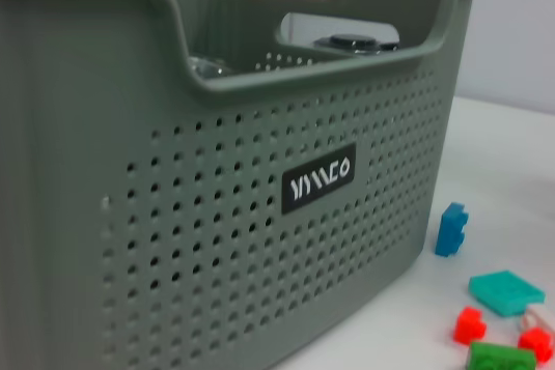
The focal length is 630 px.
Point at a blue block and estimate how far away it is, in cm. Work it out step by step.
Pixel: (450, 227)
Endpoints: (446, 256), (457, 203)
Size in pixels = sqrt((457 - 446)^2 + (256 - 203)^2) = 54 px
True size ≈ 4.0 cm
Distance from the camera = focal length * true size / size in pixels = 630 * 4.0 / 54 = 46.7 cm
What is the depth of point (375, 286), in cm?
38.3
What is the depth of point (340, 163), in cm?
31.1
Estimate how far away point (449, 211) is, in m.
0.458
